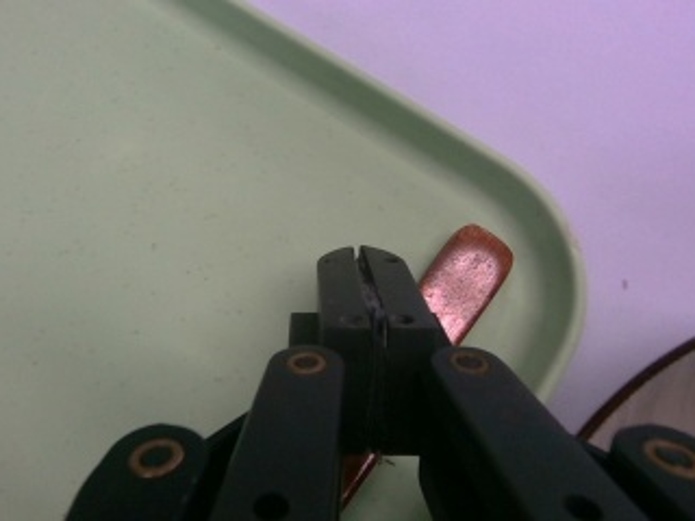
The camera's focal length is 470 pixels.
**Question:** I'd like the distance from the camera to the surface at column 507, row 446.
[a] 5.4 cm
[b] 2.8 cm
[c] 1.4 cm
[d] 0.7 cm
**Answer:** a

**Question:** In terms of distance from the camera, does the surface at column 494, row 389 exceed the surface at column 81, row 33?
[a] No
[b] Yes
**Answer:** a

**Question:** Pick the farther one: the surface at column 53, row 270 or the surface at column 383, row 66.
[a] the surface at column 383, row 66
[b] the surface at column 53, row 270
**Answer:** a

**Question:** how far is the surface at column 507, row 446 from the surface at column 244, row 250 in real life
[a] 8.3 cm
[b] 26.6 cm
[c] 14.8 cm
[d] 4.6 cm
**Answer:** a

**Question:** Based on this photo, what's the distance between the surface at column 383, row 66 and the surface at column 494, row 389?
[a] 11.1 cm
[b] 2.6 cm
[c] 5.3 cm
[d] 23.2 cm
**Answer:** a

**Question:** Give me the depth of the surface at column 526, row 79.
[a] 7.4 cm
[b] 14.7 cm
**Answer:** b

